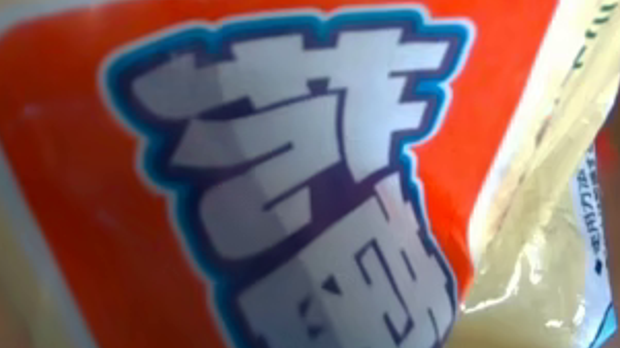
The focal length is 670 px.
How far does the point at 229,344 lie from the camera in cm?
6.2

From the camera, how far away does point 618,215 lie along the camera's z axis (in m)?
0.467

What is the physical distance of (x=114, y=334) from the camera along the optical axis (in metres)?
0.061

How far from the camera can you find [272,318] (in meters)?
0.063
